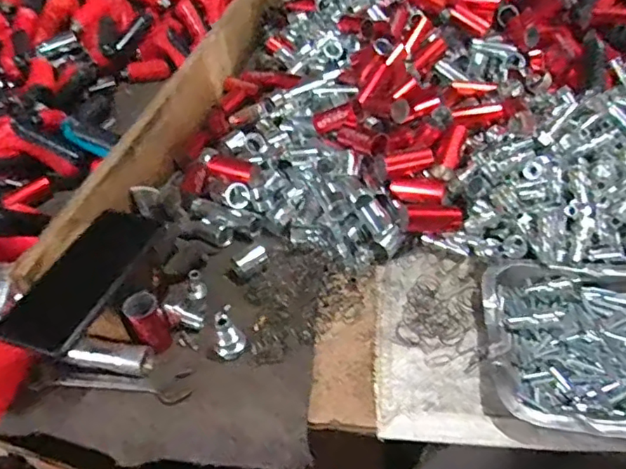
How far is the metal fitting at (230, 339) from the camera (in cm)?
51.0
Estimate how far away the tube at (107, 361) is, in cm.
51.8
